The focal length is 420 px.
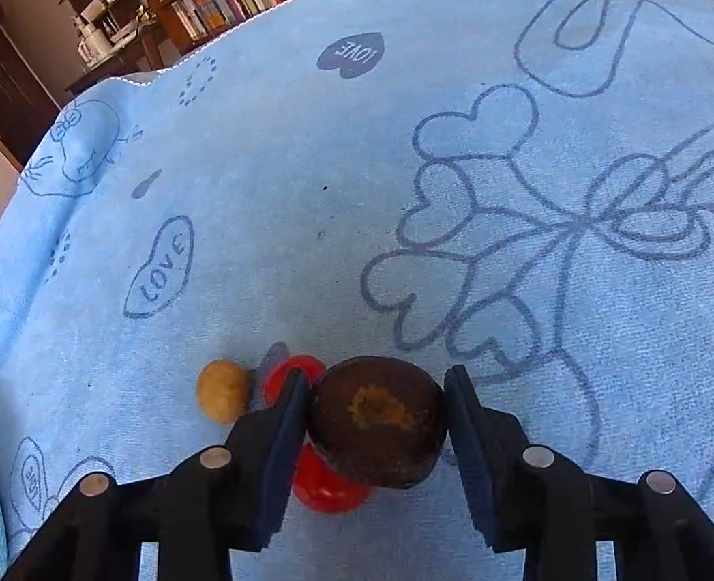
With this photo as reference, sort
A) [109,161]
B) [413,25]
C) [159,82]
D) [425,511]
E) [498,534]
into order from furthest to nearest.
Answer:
[159,82] > [109,161] > [413,25] > [425,511] > [498,534]

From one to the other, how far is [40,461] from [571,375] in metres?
0.325

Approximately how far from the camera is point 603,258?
0.152 meters

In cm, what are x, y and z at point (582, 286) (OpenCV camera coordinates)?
(8.9, -0.1, 15.0)

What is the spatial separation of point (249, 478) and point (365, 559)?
0.273ft

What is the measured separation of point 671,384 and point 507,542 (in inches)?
3.97

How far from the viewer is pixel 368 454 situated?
10.5cm

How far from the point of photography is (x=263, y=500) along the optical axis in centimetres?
7.2

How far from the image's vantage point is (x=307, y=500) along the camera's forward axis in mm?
135

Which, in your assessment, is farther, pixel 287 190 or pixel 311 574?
pixel 287 190

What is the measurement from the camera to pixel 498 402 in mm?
142

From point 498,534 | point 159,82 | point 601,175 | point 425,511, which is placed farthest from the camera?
point 159,82

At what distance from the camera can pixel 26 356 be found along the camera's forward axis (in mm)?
284

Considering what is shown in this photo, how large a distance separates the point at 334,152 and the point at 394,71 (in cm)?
9.0

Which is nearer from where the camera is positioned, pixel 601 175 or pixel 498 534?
pixel 498 534

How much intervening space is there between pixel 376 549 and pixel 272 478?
78mm

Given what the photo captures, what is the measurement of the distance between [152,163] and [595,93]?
0.372 meters

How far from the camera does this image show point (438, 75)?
0.839 ft

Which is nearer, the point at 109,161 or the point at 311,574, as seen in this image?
the point at 311,574

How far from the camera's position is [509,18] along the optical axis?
0.879 ft

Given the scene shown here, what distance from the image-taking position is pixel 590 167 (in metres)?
0.175

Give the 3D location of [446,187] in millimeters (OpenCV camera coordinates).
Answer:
(45, -52, 203)

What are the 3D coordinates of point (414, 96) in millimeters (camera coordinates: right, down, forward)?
(37, -126, 252)
